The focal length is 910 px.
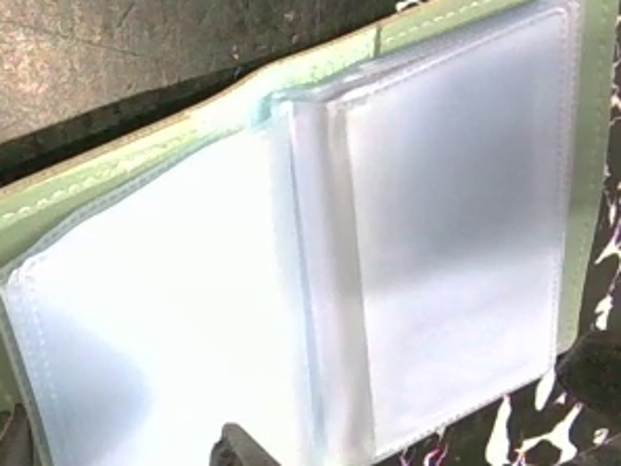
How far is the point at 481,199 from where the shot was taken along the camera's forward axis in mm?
200

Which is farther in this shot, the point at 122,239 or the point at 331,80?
the point at 331,80

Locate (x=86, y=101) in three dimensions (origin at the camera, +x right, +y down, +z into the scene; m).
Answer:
(-0.037, -0.022, 0.150)

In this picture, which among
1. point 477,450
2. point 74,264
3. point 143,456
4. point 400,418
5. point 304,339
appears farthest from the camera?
point 477,450

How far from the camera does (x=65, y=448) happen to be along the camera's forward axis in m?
0.15

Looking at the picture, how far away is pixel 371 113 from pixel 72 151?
0.06 meters

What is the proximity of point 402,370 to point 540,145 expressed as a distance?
2.19 inches

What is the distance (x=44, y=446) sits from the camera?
14.4 cm

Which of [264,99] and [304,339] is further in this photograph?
[304,339]

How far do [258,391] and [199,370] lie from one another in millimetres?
19

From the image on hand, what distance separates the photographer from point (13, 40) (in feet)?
0.46

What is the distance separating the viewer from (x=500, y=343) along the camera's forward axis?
0.22 meters

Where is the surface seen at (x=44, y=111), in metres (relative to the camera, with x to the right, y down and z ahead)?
(-0.044, -0.020, 0.146)

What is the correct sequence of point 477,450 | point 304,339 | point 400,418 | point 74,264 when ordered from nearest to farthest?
1. point 74,264
2. point 304,339
3. point 400,418
4. point 477,450

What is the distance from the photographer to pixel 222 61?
163 mm

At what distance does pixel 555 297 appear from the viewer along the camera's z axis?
0.756ft

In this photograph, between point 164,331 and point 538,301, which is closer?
point 164,331

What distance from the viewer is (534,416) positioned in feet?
0.89

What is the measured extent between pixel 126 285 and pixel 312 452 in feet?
0.25

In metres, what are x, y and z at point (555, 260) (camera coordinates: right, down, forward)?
(0.055, 0.007, 0.224)

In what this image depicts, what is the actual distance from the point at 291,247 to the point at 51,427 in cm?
5.9

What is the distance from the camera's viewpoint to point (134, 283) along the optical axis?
5.90 inches

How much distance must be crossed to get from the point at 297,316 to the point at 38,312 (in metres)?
0.06
